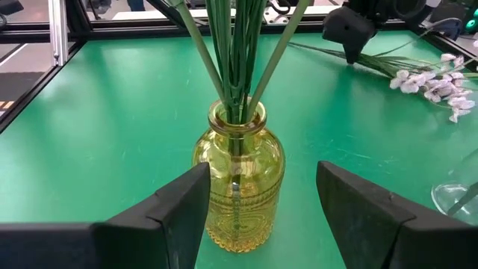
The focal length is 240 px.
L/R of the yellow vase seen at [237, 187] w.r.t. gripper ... left
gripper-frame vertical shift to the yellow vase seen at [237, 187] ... 2.1 cm down
